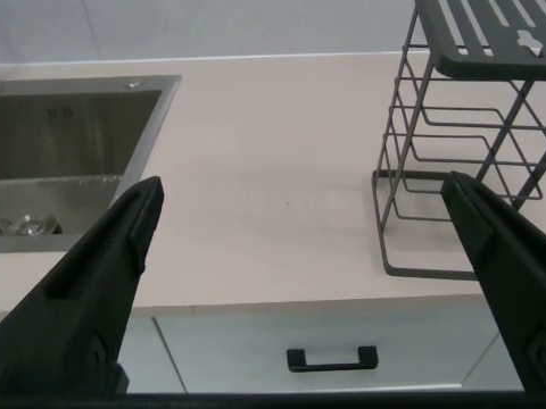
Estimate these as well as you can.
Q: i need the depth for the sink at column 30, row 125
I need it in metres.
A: Approximately 0.684 metres.
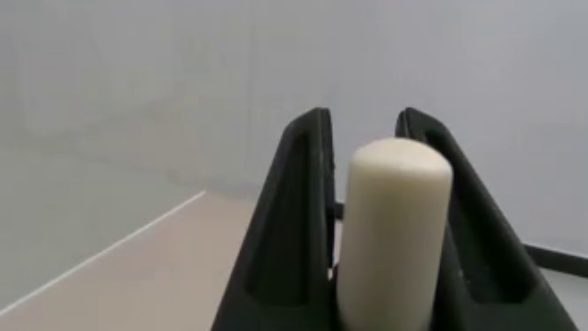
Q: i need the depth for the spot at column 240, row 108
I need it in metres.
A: Approximately 1.131 metres.
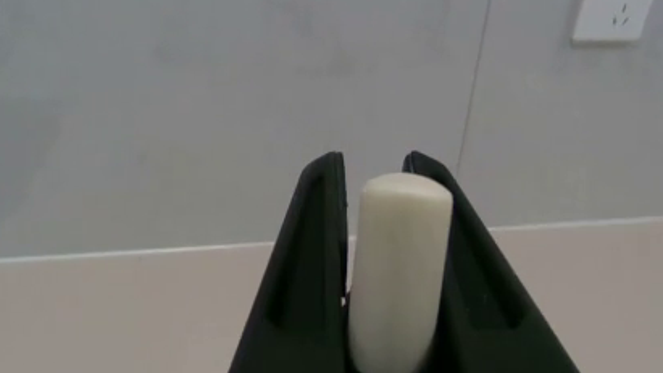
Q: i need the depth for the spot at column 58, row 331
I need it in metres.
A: Approximately 0.559 metres.
